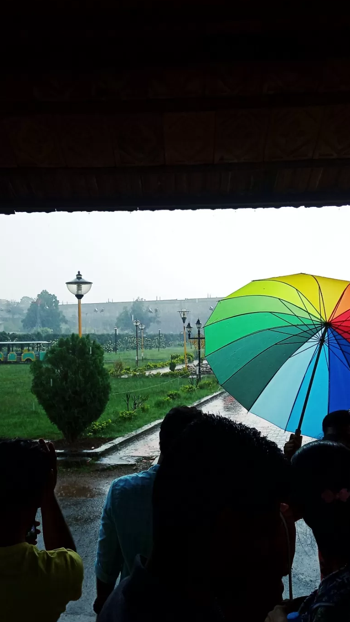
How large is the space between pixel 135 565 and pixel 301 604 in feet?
2.12

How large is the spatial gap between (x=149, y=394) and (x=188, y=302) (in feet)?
122

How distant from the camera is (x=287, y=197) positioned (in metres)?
2.52

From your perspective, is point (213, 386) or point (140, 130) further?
point (213, 386)

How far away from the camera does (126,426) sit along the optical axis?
12.3m

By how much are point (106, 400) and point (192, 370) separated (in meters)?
18.4

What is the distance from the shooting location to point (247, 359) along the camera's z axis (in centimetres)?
267

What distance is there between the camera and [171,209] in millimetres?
2583

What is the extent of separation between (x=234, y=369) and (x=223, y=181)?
101cm

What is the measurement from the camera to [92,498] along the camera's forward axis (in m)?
6.36

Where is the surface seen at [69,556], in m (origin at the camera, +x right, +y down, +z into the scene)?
(-0.29, 0.66, 1.29)

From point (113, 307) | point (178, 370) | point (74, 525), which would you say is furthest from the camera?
point (113, 307)

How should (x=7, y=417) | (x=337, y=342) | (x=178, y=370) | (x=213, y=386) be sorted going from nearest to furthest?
(x=337, y=342)
(x=7, y=417)
(x=213, y=386)
(x=178, y=370)

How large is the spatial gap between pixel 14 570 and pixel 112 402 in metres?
17.0

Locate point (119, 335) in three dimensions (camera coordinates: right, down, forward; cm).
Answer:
(-550, 246, 4800)

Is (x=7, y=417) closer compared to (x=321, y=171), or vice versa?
(x=321, y=171)

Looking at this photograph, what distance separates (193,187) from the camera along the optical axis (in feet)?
8.17

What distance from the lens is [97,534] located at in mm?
5025

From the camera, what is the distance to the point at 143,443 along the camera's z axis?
34.1 ft

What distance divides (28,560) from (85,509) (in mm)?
5066

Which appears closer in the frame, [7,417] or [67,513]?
[67,513]

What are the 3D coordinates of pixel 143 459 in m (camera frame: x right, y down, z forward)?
(-0.58, 2.70, 8.76)

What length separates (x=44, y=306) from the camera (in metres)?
55.1
